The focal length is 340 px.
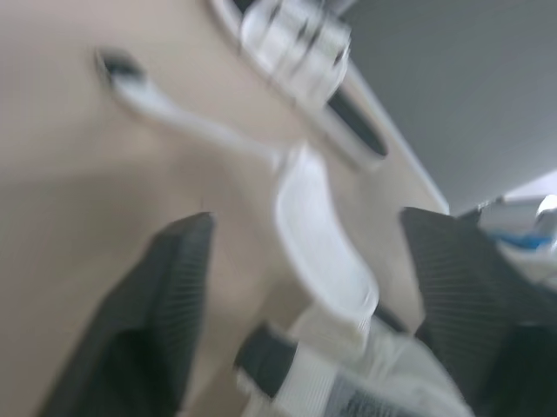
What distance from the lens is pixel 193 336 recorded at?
7.9 centimetres

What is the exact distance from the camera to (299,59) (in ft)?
1.016

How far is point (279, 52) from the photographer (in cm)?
30.5

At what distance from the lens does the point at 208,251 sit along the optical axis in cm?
9.7

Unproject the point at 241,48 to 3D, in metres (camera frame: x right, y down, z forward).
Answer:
(-0.035, -0.140, 0.303)

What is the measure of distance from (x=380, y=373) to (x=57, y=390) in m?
0.109

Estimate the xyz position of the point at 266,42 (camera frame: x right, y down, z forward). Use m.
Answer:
(-0.013, -0.143, 0.300)

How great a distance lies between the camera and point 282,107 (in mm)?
339

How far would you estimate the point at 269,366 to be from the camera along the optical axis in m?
0.104

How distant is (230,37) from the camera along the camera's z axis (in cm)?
30.0

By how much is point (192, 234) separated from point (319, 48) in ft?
0.904

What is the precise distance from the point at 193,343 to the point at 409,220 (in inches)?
2.60

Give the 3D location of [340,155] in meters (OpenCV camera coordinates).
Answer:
(0.064, -0.055, 0.368)

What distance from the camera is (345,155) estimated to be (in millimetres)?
366

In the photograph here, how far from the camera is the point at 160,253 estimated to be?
73 millimetres
